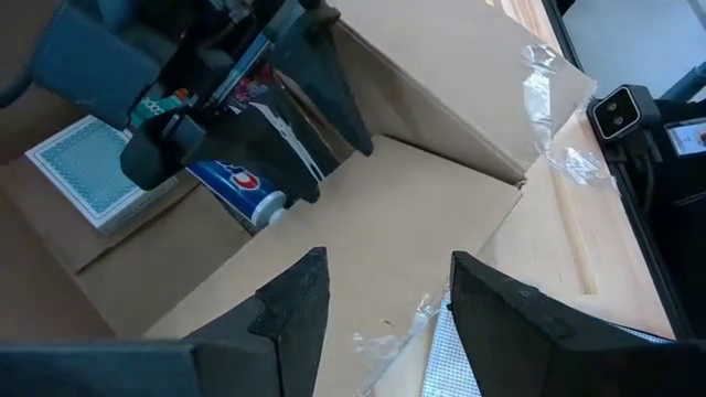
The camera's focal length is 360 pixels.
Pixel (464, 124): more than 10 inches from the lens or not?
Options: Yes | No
No
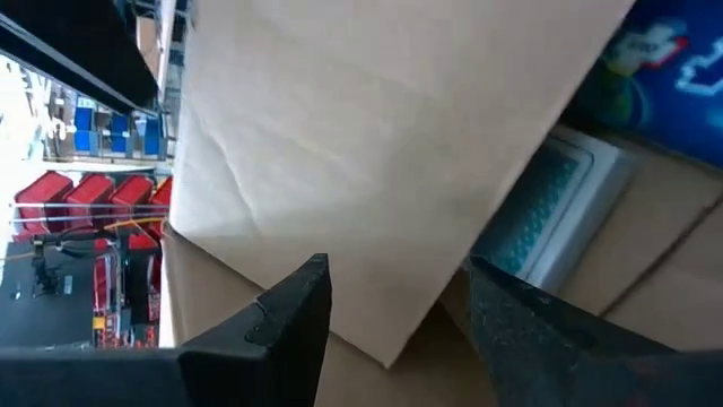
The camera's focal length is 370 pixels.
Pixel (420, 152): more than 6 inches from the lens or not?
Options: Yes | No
No
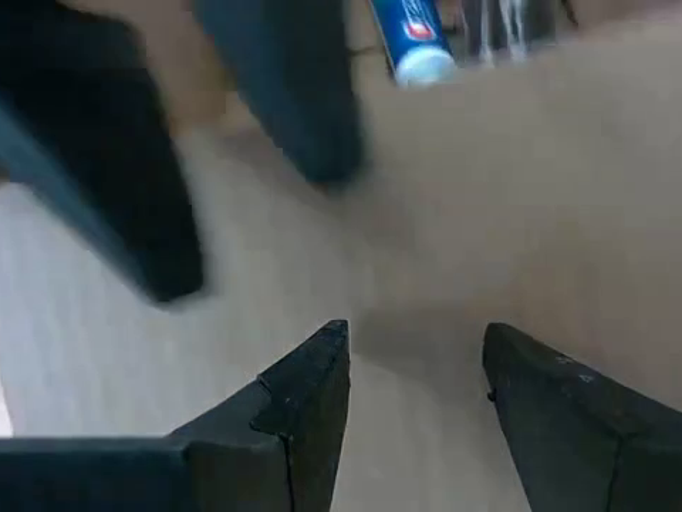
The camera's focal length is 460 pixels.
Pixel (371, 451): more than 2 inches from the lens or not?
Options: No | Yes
Yes
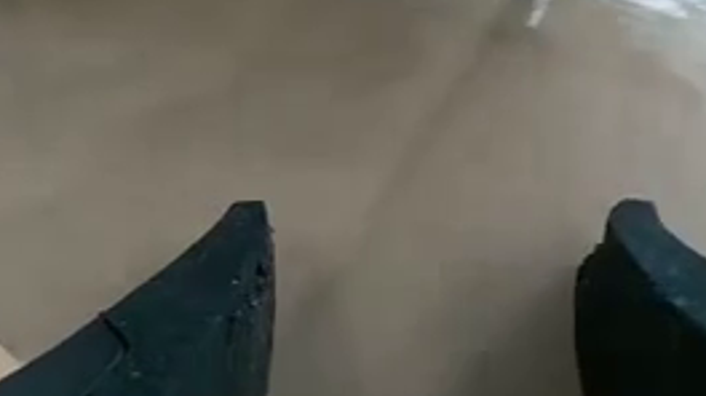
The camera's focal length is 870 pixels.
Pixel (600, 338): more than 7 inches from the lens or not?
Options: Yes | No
No
